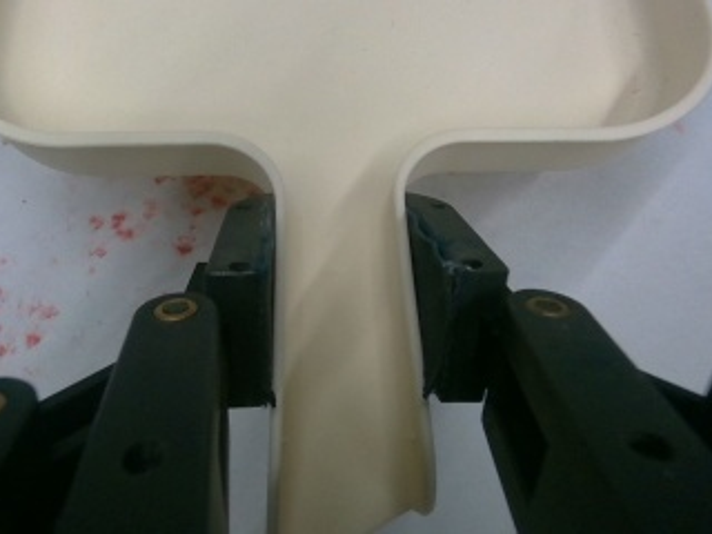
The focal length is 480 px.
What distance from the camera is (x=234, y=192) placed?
14.0cm

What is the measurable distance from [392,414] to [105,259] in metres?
0.096

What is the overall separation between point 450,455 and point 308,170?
9.2 cm

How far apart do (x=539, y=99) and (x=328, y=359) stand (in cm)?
7.5

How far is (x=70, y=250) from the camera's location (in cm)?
13.6

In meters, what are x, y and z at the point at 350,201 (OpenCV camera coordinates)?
(-0.001, -0.014, 0.102)

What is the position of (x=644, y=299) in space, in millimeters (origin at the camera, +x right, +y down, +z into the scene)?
(83, 9, 148)

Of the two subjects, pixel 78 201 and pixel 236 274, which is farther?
pixel 78 201

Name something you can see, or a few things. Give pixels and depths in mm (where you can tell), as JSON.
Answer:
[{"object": "cream dustpan", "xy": [330, 123]}, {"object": "white table", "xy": [621, 254], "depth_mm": 148}]

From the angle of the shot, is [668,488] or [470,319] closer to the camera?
[668,488]

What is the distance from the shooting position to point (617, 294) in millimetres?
148

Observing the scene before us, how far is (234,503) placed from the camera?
13.3 cm

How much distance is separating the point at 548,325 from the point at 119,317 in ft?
0.389

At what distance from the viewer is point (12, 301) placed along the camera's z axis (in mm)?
134

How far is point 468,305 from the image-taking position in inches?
2.78

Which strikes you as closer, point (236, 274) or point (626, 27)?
point (236, 274)

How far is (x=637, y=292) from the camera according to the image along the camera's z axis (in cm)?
14.8

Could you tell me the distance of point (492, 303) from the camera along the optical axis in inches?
2.80
